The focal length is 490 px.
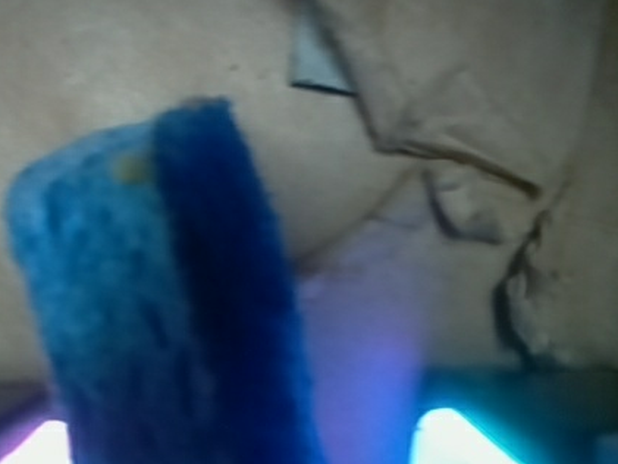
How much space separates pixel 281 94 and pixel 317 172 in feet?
0.036

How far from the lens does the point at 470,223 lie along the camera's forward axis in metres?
0.067

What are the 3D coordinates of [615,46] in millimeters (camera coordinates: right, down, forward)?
(42, -25, 69)

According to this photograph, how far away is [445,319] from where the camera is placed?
6.8 centimetres

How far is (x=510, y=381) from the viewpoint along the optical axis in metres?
0.068

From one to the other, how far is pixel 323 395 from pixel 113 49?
0.052m

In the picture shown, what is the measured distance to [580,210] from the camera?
7.0cm

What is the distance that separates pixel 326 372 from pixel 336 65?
1.56 inches

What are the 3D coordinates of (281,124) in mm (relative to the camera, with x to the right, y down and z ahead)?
(-3, -14, 62)

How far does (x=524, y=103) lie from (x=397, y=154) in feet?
0.060

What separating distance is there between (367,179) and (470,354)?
0.028 meters

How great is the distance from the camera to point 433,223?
6.6 centimetres

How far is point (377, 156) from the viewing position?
65mm

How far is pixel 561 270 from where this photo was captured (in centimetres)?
7.0

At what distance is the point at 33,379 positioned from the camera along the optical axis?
0.058m

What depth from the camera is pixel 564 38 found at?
0.067 meters

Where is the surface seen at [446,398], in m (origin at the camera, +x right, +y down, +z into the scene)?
(0.018, 0.022, 0.066)

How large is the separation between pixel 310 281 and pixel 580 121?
0.138 feet
